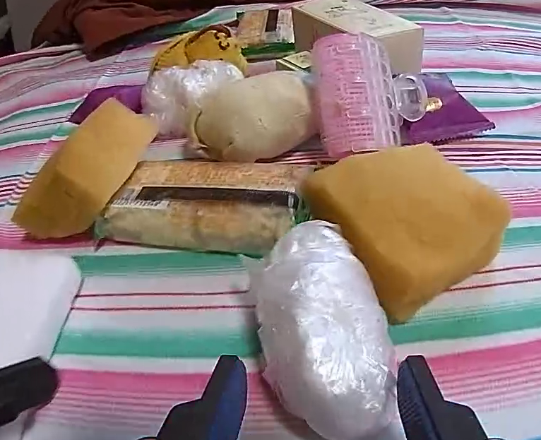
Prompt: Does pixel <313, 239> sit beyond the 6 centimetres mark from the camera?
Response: Yes.

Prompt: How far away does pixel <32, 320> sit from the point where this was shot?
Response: 16.0 centimetres.

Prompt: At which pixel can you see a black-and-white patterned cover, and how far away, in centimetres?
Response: I don't see any black-and-white patterned cover in this image.

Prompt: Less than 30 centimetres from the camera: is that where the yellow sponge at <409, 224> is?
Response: Yes.

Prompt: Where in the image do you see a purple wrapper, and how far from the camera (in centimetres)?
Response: <448, 111>, 23.3 centimetres

